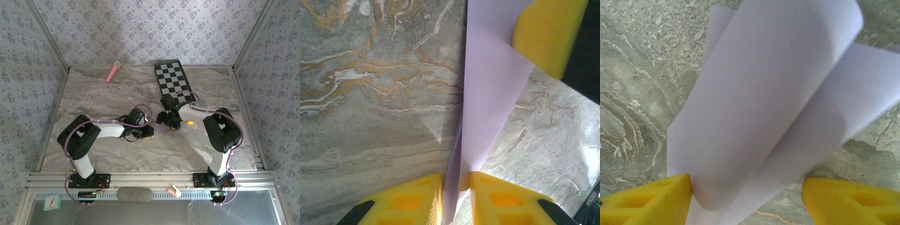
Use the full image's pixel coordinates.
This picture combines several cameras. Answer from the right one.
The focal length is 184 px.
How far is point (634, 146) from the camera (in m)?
0.117
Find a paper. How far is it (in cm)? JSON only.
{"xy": [773, 94], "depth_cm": 7.7}
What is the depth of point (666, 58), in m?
0.093
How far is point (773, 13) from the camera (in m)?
0.070
